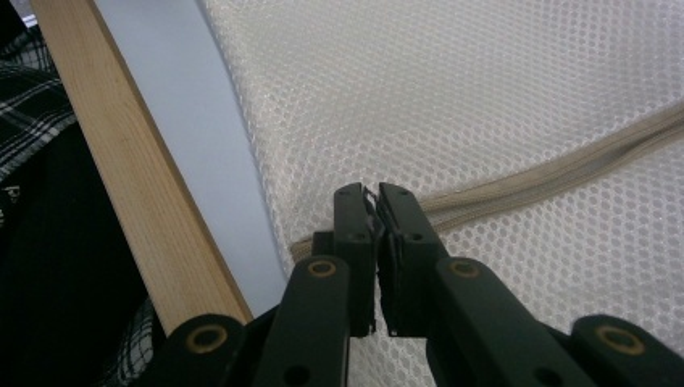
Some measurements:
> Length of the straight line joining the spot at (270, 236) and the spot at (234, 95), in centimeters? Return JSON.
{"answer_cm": 6.6}
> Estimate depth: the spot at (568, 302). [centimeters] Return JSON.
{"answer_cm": 10.0}
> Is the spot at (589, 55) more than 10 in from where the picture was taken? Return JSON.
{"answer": false}
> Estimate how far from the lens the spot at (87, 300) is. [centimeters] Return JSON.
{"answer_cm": 19.2}
